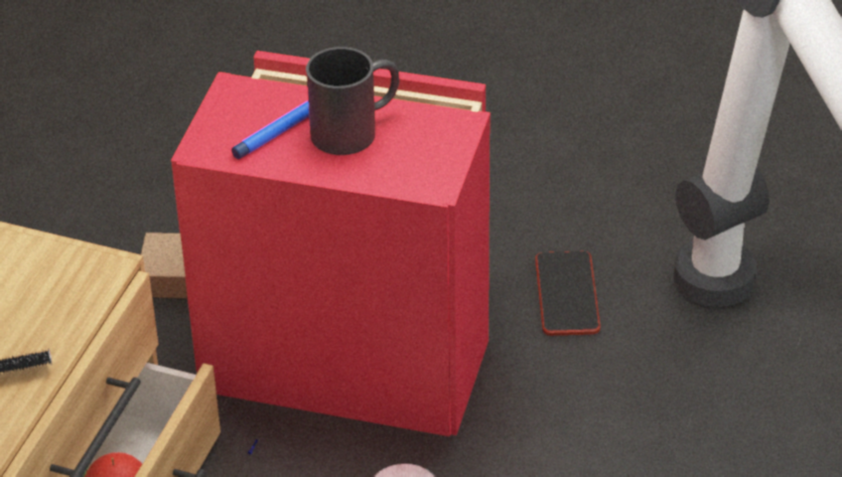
Input: How far back from the lens is the marker at (270, 131)?
[A] 4.1 ft [B] 7.9 ft
Output: B
Input: How far back from the lens is the phone at (567, 293)?
[A] 2.6 ft [B] 4.8 ft [C] 8.9 ft
Output: C
Input: How far back from the lens is the mug at (345, 98)?
[A] 13.5 ft [B] 23.8 ft [C] 41.9 ft [D] 7.7 ft
Output: D
Input: How far back from the lens is the spot at pixel (333, 74)?
[A] 7.9 ft [B] 5.2 ft
Output: A
